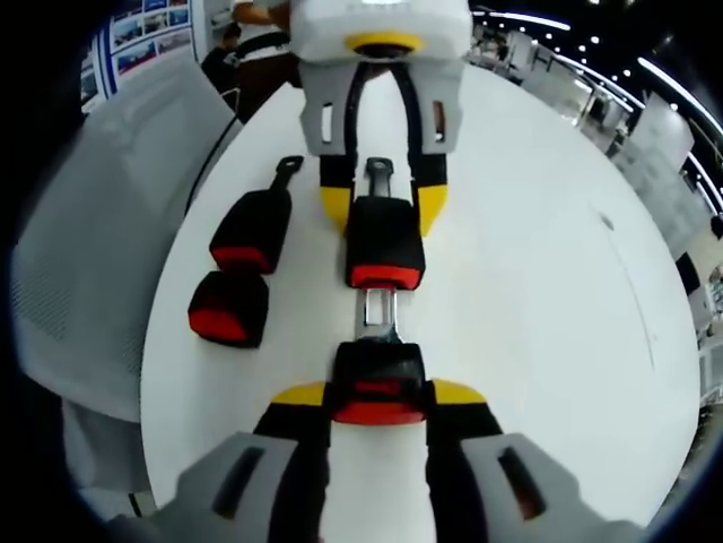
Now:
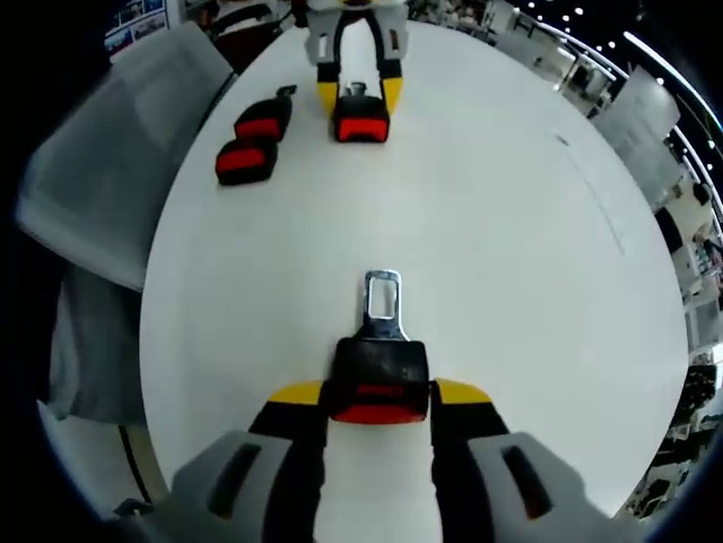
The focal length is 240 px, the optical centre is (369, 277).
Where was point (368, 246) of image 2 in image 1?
[373, 454]
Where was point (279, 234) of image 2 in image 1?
hidden
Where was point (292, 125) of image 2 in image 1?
[291, 236]
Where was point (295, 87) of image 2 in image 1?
[300, 161]
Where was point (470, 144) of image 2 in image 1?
[518, 264]
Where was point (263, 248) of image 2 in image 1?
hidden
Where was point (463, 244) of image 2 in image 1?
hidden
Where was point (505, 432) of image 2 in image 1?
on the gripper
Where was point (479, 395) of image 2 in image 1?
on the gripper
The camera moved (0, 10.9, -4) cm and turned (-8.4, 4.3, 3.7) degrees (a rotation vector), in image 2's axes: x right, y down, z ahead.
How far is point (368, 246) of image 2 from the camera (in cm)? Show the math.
In image 1: (373, 454)
Lens distortion: too large to triangulate
Depth ≈ 16.7 cm
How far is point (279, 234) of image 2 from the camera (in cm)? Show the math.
In image 1: hidden, so can't triangulate
Depth ≈ 16.5 cm
